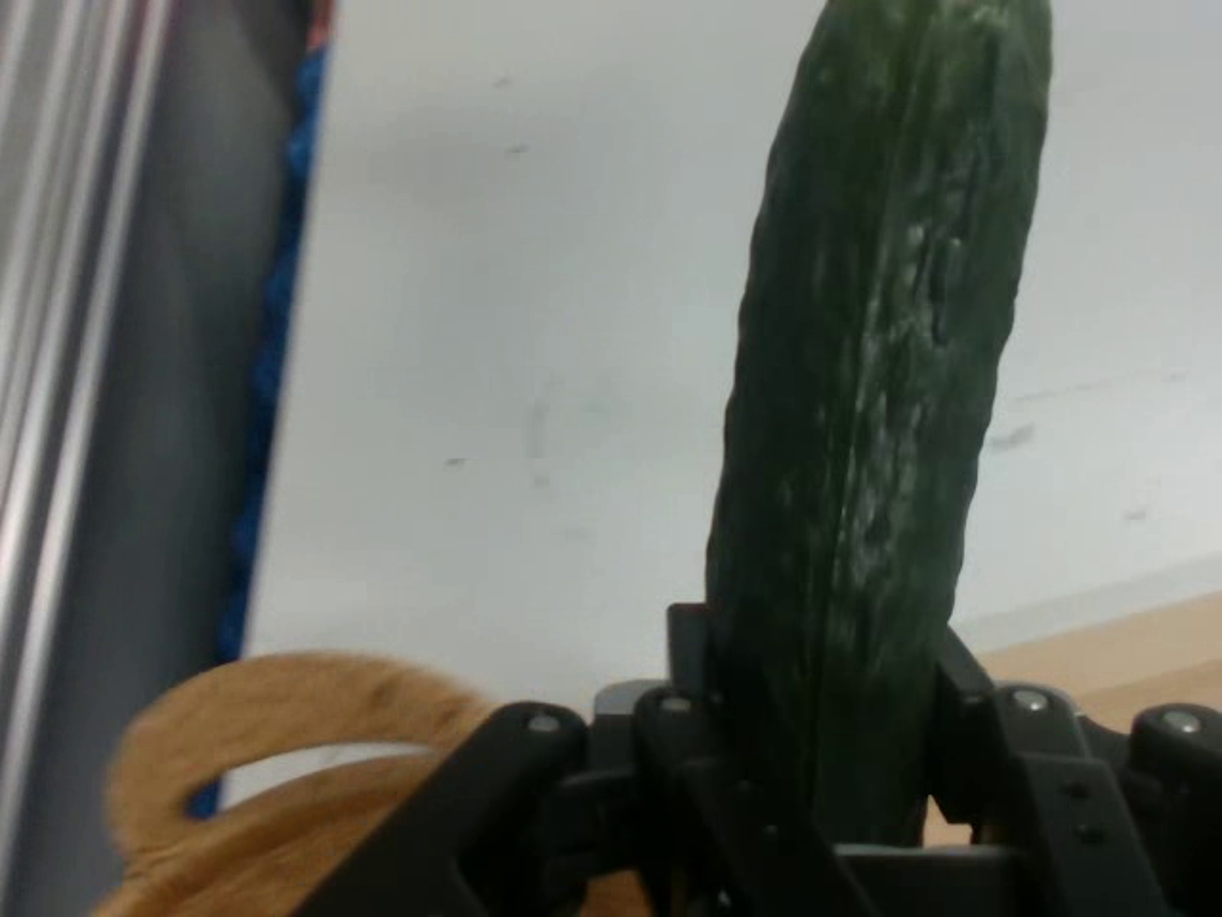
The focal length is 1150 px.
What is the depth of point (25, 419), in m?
0.48
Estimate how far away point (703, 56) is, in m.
0.48
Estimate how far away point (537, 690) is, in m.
0.40
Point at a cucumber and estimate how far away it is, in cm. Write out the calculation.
Location: (892, 224)
Edge pixels: (733, 383), (985, 429)
Size in pixels = √((985 - 733)² + (429 - 383)²) = 256 px
Physical size ≈ 3.0 cm
Depth = focal length · physical size / size in pixels = 1150 · 3.0 / 256 = 13.5 cm
